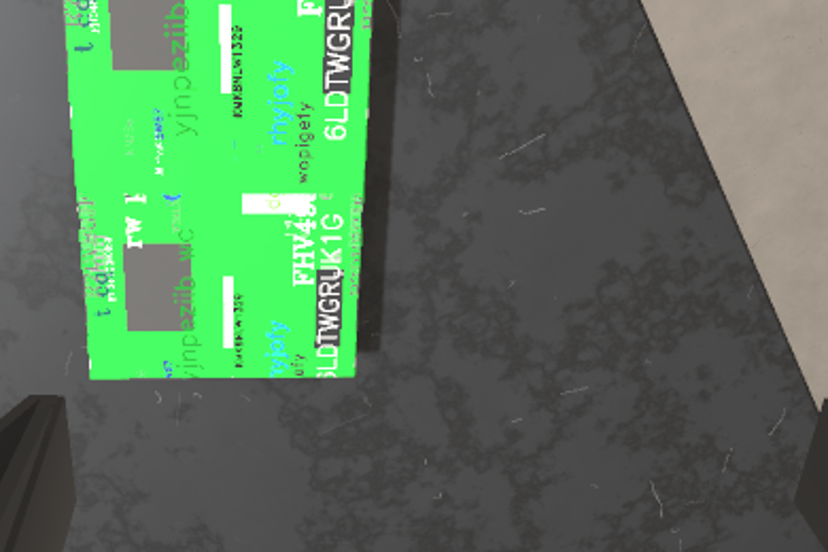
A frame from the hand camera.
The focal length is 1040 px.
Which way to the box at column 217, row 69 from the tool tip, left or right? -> Hmm, left.
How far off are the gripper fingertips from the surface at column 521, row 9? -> 32.7 centimeters from the fingertips.
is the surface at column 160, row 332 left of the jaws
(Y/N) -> Y
